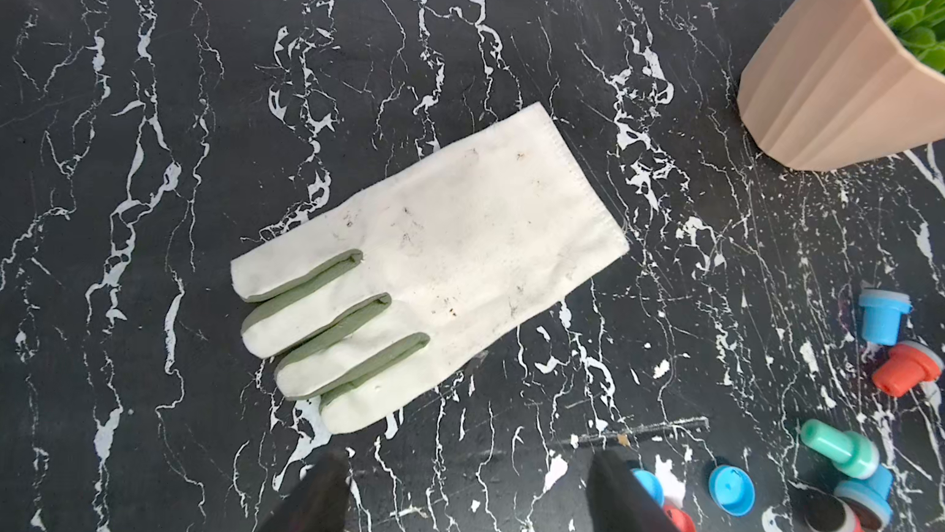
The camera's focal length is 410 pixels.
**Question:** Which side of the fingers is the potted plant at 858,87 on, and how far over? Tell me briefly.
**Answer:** Just about 22.7 cm right.

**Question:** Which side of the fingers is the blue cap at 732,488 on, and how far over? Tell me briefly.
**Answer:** Just about 17.1 cm right.

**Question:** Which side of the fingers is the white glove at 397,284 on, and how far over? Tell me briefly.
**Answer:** Just about 5.1 cm left.

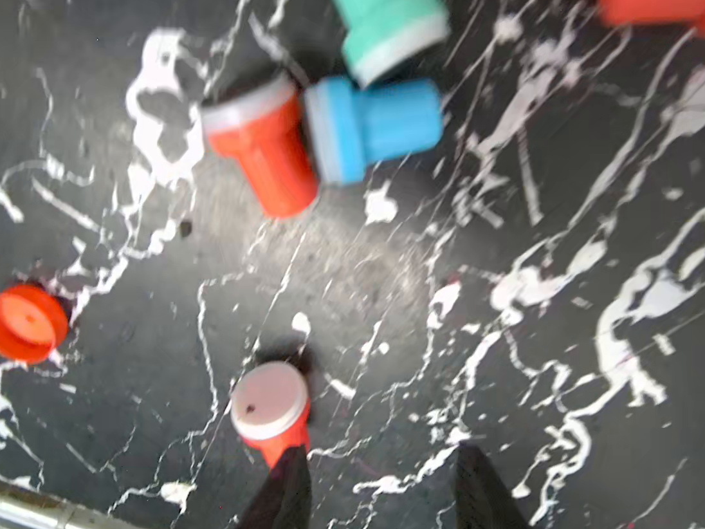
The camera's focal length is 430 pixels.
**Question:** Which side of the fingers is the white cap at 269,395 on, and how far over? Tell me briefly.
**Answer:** Just about 4.1 cm left.

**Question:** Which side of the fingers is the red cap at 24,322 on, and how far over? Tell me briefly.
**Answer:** Just about 13.4 cm left.

